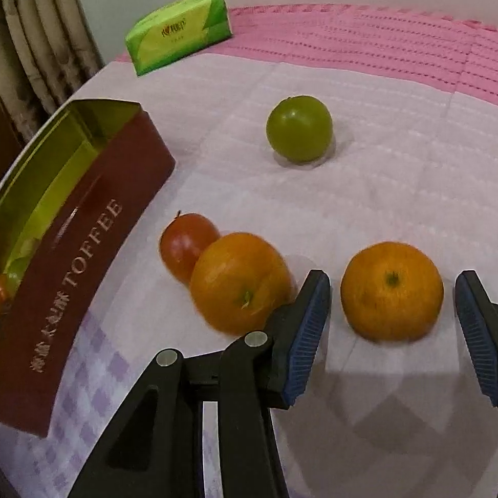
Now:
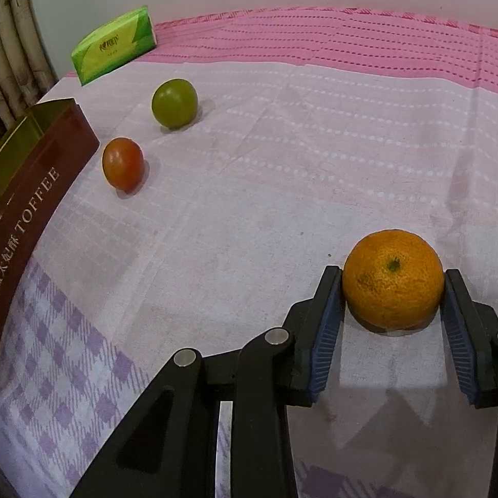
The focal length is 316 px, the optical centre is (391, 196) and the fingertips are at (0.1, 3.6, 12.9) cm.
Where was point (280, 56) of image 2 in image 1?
[418, 75]
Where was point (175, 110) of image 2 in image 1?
[303, 139]
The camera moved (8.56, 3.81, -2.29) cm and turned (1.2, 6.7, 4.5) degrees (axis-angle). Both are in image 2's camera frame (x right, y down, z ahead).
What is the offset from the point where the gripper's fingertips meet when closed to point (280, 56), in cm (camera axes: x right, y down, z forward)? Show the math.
Same point in image 1: (418, 75)
Lens distortion: too large to triangulate
Depth ≈ 25.4 cm
Right of the camera ≈ -10.1 cm
Down from the camera ≈ -12.7 cm
From the fingertips = (right, down, depth) − fingertips = (-10.1, -12.7, 25.4) − (0.1, 3.6, 12.9) = (-10.2, -16.3, 12.5) cm
Would the fingertips close on that exact spot? no
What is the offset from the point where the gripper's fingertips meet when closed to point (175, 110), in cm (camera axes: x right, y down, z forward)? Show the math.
Same point in image 1: (303, 139)
Lens distortion: too large to triangulate
Depth ≈ 17.5 cm
Right of the camera ≈ -15.0 cm
Down from the camera ≈ -5.9 cm
From the fingertips = (right, down, depth) − fingertips = (-15.0, -5.9, 17.5) − (0.1, 3.6, 12.9) = (-15.1, -9.5, 4.6) cm
Would the fingertips close on that exact spot? no
